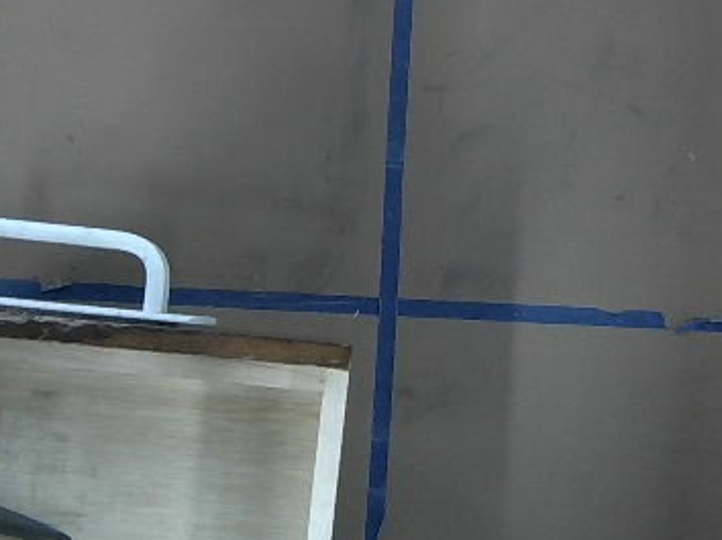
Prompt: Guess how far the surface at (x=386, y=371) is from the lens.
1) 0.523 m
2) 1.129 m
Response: 1

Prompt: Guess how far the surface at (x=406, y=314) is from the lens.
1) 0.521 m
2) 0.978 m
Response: 1

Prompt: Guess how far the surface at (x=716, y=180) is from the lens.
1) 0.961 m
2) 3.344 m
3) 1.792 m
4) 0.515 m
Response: 4

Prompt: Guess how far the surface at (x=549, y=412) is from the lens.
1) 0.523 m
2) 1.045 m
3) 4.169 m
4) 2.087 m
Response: 1

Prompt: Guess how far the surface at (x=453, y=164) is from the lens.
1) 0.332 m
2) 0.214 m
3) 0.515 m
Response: 3

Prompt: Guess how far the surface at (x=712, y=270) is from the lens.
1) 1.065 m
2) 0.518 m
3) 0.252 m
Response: 2

